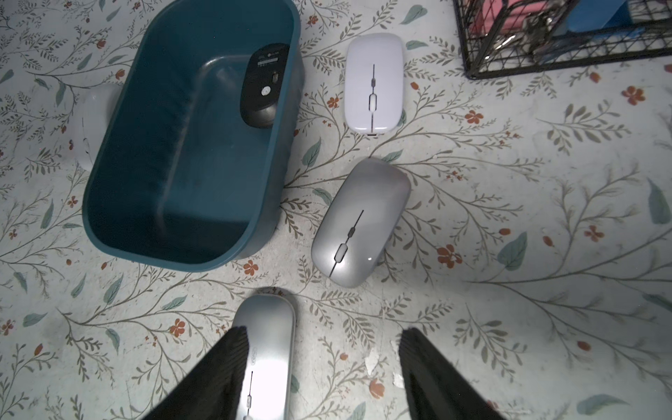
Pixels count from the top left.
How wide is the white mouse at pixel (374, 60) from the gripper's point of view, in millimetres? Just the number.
56

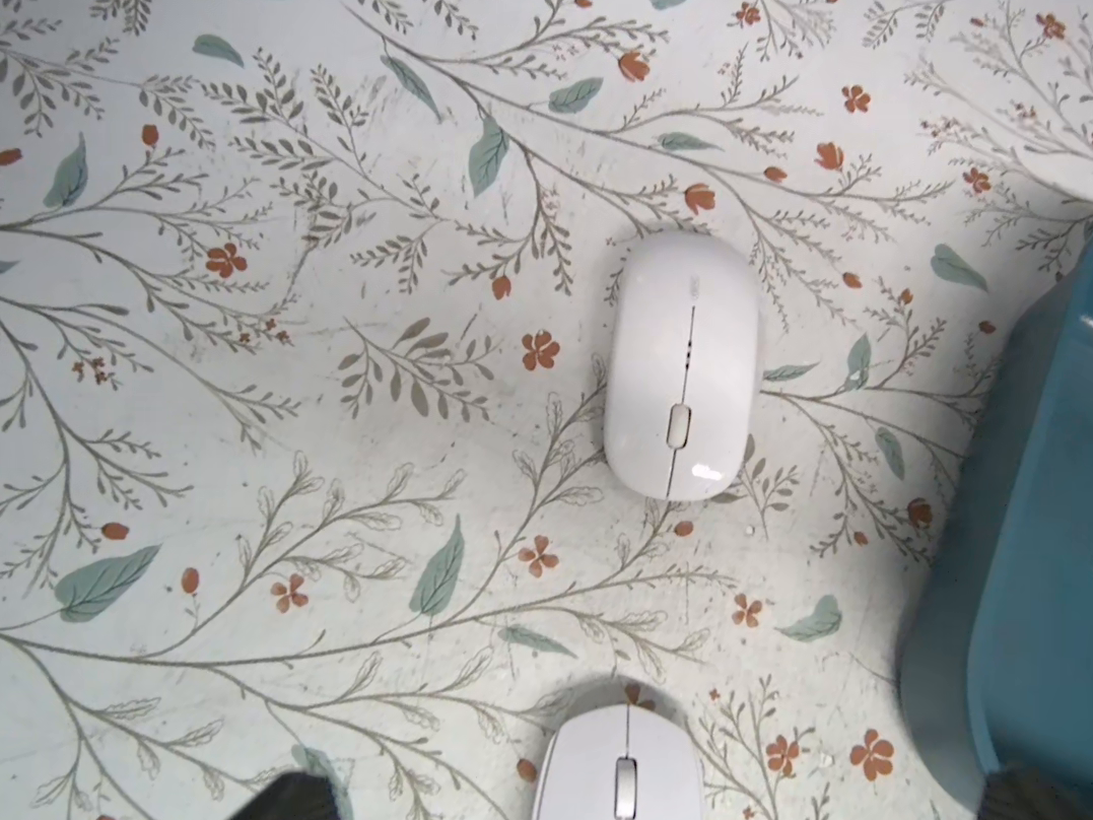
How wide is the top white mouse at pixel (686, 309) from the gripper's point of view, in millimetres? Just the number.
57

